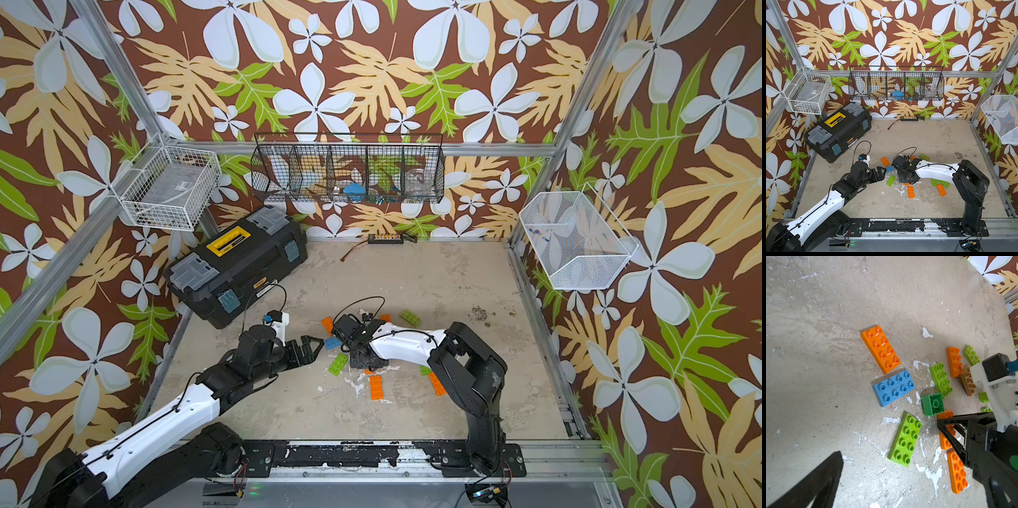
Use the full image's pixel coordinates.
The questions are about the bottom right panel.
the lego at column 904, row 439 left/right of gripper: Left.
the lego at column 904, row 439 axial distance ahead of gripper: 8.3 centimetres.
